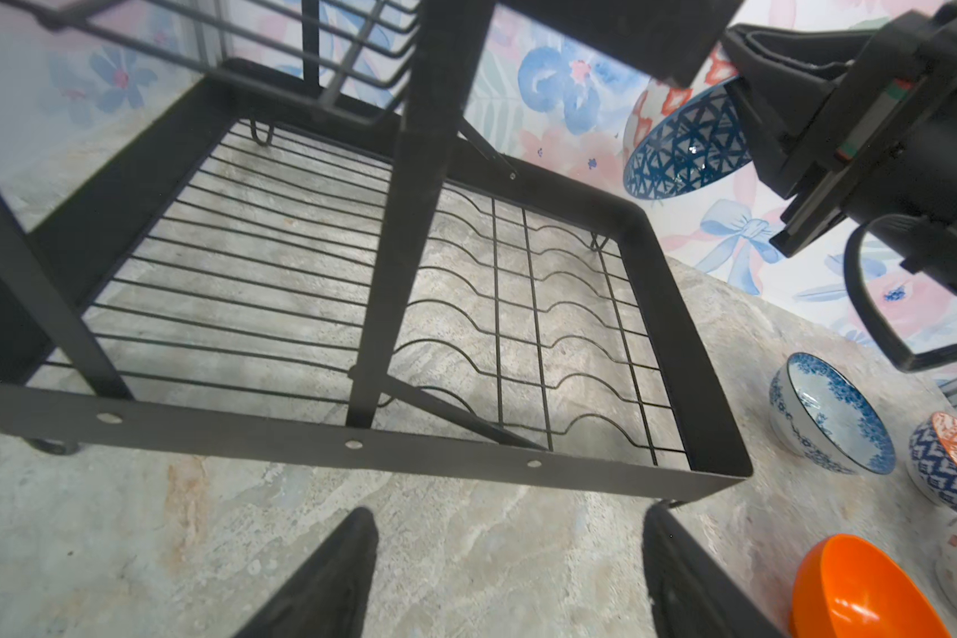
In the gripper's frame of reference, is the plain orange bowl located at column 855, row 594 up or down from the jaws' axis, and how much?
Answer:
Move the gripper 22.1 centimeters down.
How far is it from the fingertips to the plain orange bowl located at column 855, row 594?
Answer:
It's 35.9 centimeters.
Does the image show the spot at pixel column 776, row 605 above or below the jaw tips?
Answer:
The spot at pixel column 776, row 605 appears below the jaw tips in the image.
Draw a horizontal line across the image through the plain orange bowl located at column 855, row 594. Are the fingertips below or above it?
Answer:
The fingertips appear above the plain orange bowl located at column 855, row 594 in the image.
